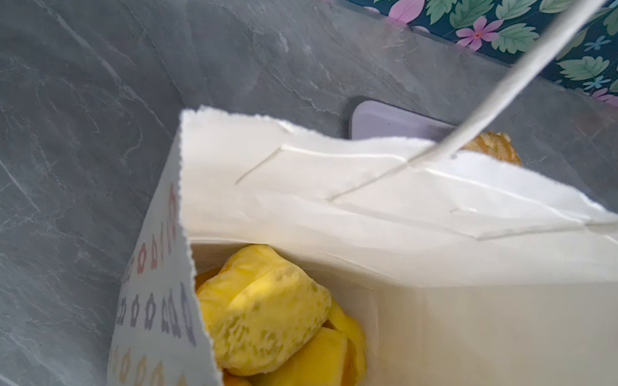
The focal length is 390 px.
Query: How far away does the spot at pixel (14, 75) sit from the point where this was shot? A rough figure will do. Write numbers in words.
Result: Twelve inches.
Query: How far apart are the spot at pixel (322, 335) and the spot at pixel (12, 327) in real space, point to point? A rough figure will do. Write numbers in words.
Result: Nine inches.
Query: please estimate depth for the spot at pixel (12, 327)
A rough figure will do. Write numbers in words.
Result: Ten inches.
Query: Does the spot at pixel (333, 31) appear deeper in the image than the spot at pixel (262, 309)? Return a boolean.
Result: True
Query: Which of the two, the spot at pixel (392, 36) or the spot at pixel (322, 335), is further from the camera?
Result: The spot at pixel (392, 36).
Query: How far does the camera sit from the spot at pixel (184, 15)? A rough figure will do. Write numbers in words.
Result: Sixteen inches.
